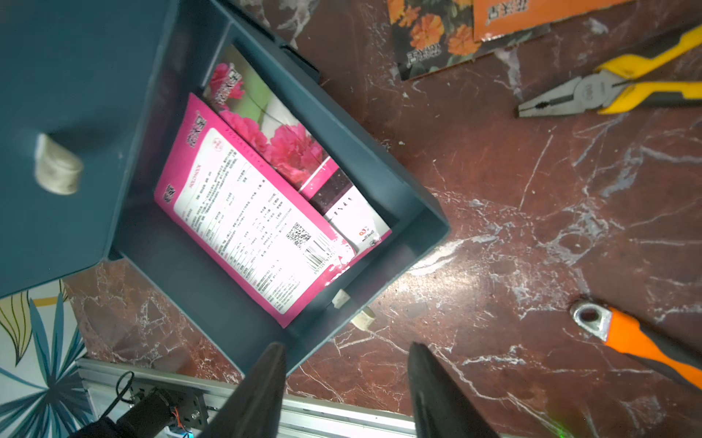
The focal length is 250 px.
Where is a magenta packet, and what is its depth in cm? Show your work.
Location: (223, 193)
Opposite edges: (173, 144), (320, 290)
Size in the image = sqrt((320 - 173)^2 + (290 - 144)^2) = 207 px
Physical size: about 17.1 cm
Distance = focal length * physical size / size in the image = 250 * 17.1 / 207 = 20.7 cm
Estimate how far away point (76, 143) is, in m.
0.119
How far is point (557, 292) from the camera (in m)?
0.219
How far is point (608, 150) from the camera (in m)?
0.189
